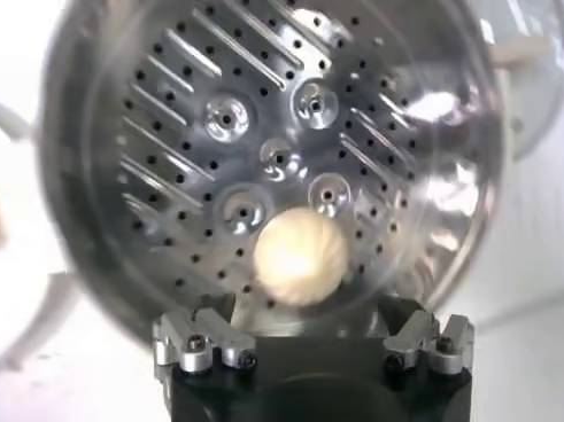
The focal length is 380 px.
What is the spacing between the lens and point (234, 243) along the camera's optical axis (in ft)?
1.004

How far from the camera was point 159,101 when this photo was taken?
27.9 centimetres

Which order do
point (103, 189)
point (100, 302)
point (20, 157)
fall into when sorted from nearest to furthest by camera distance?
1. point (100, 302)
2. point (103, 189)
3. point (20, 157)

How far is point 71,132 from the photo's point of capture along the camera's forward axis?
231 mm

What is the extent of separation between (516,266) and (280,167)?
0.446 metres

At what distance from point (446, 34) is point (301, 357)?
25.1 cm

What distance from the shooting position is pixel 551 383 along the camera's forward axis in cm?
41.6

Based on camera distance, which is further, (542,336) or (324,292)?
(542,336)

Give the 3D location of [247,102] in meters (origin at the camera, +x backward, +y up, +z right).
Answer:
(-0.296, 0.084, -0.027)

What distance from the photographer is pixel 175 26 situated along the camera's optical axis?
272 millimetres

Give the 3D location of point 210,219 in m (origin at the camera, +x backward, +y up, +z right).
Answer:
(-0.300, -0.007, -0.056)

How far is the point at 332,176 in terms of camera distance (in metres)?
0.318

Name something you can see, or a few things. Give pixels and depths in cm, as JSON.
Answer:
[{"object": "tray", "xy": [264, 116], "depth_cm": 30.1}, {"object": "baozi", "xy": [301, 257], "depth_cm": 27.7}]

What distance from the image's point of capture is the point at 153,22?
10.38 inches

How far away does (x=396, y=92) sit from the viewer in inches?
12.75

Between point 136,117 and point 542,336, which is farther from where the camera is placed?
point 542,336

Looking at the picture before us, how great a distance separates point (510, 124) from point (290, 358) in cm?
52.2

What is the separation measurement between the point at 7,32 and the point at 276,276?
1.179ft
